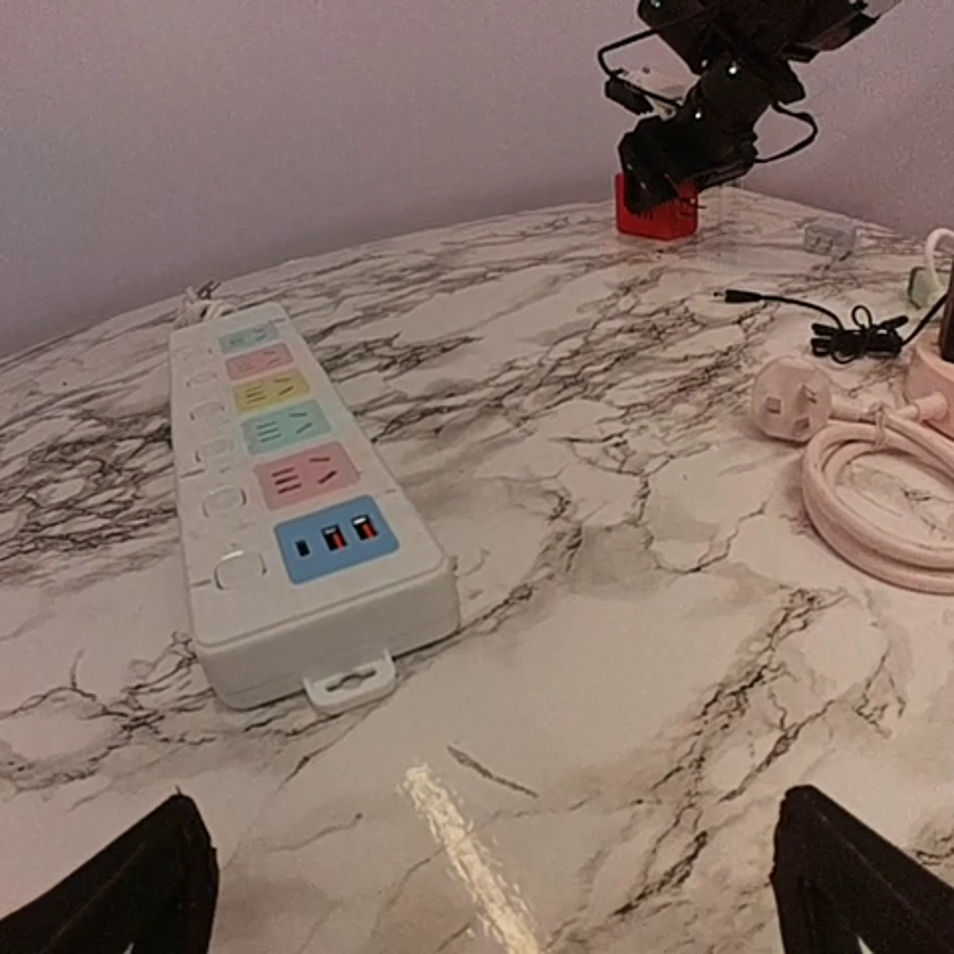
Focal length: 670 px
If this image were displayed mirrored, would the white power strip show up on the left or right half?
right
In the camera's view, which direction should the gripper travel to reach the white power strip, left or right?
left
